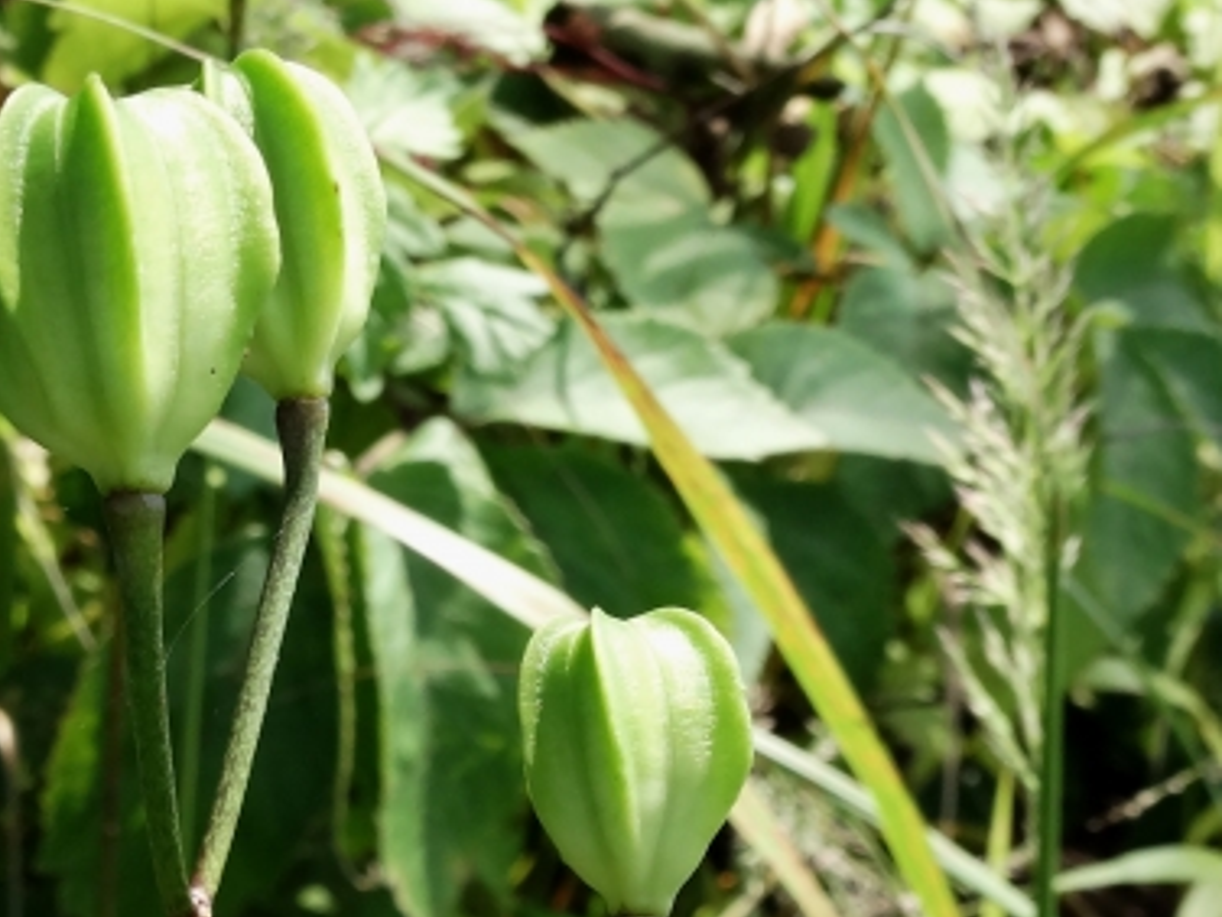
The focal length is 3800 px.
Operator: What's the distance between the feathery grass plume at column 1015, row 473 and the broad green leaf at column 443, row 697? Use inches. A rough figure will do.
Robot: 4
